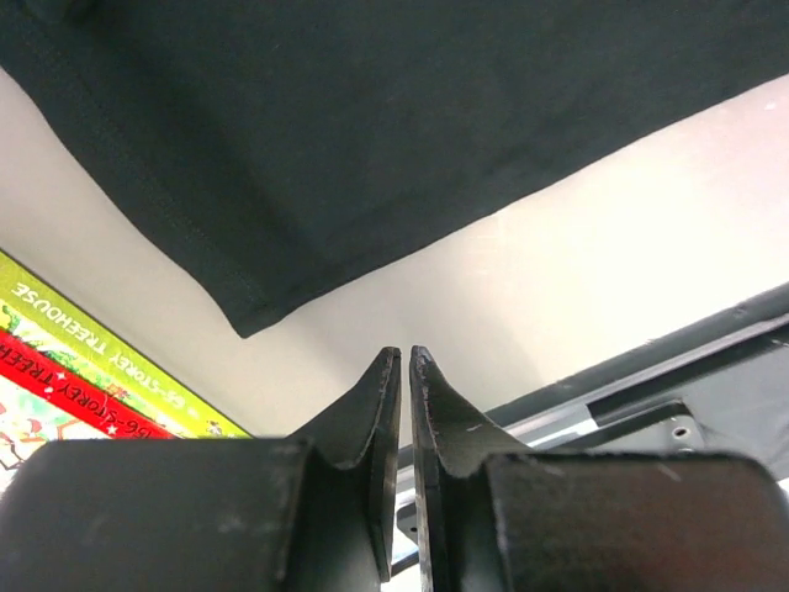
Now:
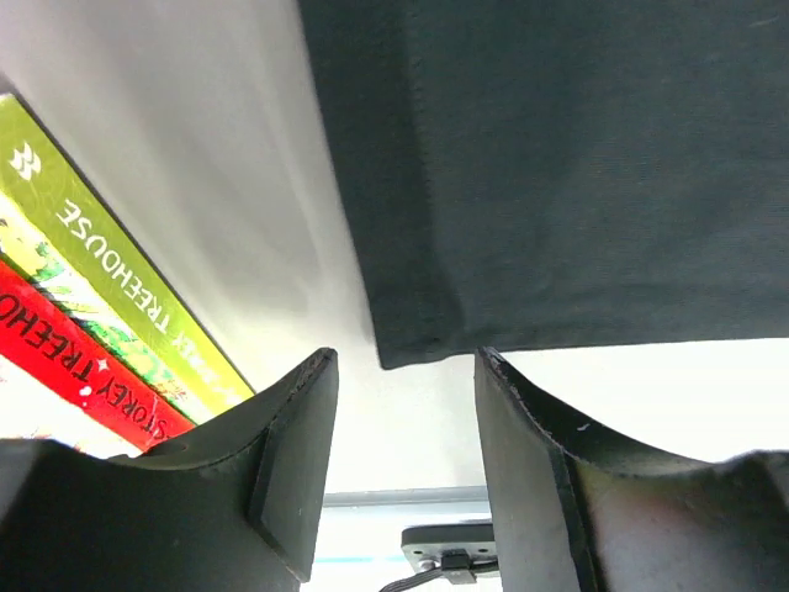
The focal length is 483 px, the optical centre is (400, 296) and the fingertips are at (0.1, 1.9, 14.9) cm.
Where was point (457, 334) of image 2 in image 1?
[277, 296]
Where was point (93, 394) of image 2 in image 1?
[54, 391]
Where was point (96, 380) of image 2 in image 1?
[56, 384]
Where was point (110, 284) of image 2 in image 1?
[54, 326]
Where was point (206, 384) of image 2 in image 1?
[145, 386]
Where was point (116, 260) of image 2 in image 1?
[58, 313]
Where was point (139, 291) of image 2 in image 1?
[78, 329]
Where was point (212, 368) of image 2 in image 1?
[149, 376]
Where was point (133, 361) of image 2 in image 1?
[84, 374]
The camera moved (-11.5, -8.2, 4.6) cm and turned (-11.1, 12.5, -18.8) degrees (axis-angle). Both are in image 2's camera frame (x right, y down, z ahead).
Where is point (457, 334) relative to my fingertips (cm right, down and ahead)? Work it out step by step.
In image 1: (277, 296)
Lens distortion: small
Without the rotation = (277, 296) rotated by (11.1, -12.5, 18.8) degrees = (176, 135)
Disparity in x = 176 - 457 = -281 px
Pixels from centre = 176 - 400 = -224 px
Depth = (focal length * move right - pixels from centre * move ahead) / disparity = (483 * (-11.5) - (-224) * 4.6) / (-281) = (-5554.5 - (-1030.4)) / (-281) = -4524.1 / (-281) = 16.1 cm
Right of the camera = (x - centre x) * depth / focal length = (457 - 400) * 16.1 / 483 = 1.9 cm
Down from the camera = (y - centre y) * depth / focal length = (334 - 296) * 16.1 / 483 = 1.3 cm
Offset = (right, down, depth) - fingertips = (1.9, 1.3, 16.1) - (0.1, 1.9, 14.9) = (1.8, -0.6, 1.2) cm
Between the fingers? maybe
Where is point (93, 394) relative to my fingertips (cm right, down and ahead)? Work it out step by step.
In image 1: (54, 391)
Lens distortion: small
Without the rotation = (54, 391) rotated by (11.1, -12.5, 18.8) degrees = (-139, 146)
Disparity in y = 146 - 394 = -248 px
Pixels from centre = 146 - 296 = -150 px
Depth = (focal length * move down - pixels from centre * move ahead) / disparity = (483 * (-8.2) - (-150) * 4.6) / (-248) = (-3960.6 - (-690)) / (-248) = -3270.6 / (-248) = 13.2 cm
Right of the camera = (x - centre x) * depth / focal length = (93 - 400) * 13.2 / 483 = -8.4 cm
Down from the camera = (y - centre y) * depth / focal length = (394 - 296) * 13.2 / 483 = 2.7 cm
Offset = (right, down, depth) - fingertips = (-8.4, 2.7, 13.2) - (0.1, 1.9, 14.9) = (-8.5, 0.8, -1.7) cm
Between the fingers? no
